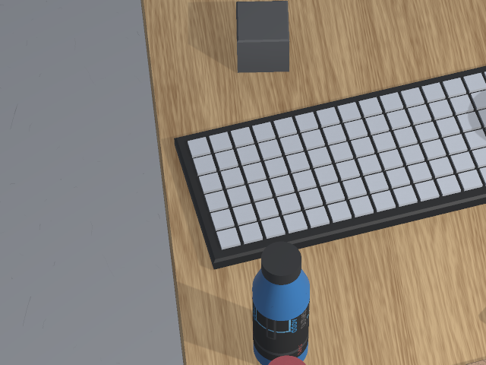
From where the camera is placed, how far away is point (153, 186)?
2705 mm

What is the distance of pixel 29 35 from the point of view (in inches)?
112.74

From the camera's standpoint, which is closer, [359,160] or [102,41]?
[359,160]

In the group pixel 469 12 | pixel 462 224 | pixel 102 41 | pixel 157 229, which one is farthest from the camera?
pixel 102 41

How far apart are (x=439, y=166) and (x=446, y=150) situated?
0.020 metres

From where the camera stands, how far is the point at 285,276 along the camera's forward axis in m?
1.389

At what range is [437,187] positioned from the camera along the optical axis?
1.574 metres

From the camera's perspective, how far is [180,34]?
5.534ft

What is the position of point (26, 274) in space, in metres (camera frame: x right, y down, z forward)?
(-0.301, 0.127, 2.625)

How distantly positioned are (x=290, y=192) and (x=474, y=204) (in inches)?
6.05

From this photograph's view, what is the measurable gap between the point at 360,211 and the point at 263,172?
0.291 feet

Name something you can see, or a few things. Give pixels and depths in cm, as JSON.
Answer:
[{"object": "block", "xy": [263, 36], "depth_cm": 162.6}]

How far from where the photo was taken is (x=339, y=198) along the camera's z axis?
156.5 centimetres

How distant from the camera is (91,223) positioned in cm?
267.1

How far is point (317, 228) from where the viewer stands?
1553 mm

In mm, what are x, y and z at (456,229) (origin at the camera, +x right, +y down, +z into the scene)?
(177, 39, 1567)

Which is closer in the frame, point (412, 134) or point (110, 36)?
point (412, 134)

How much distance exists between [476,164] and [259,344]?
257 mm
